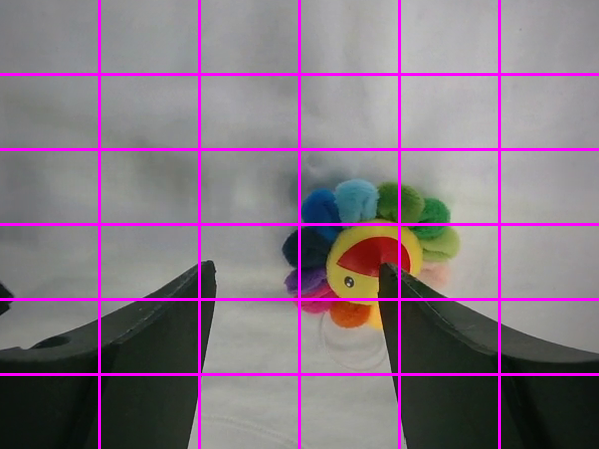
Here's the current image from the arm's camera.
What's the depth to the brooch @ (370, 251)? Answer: 15.3 centimeters.
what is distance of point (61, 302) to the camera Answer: 17.1 centimeters.
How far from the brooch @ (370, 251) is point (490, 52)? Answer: 9.8 centimeters.
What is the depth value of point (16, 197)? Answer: 16.1 centimeters.
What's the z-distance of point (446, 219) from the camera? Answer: 15.3 centimeters.
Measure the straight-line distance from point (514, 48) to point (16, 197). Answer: 21.6 centimeters.
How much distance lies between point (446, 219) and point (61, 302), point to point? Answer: 16.7 centimeters.
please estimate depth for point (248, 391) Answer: 18.6 centimeters.
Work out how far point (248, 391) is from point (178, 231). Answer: 8.3 centimeters.
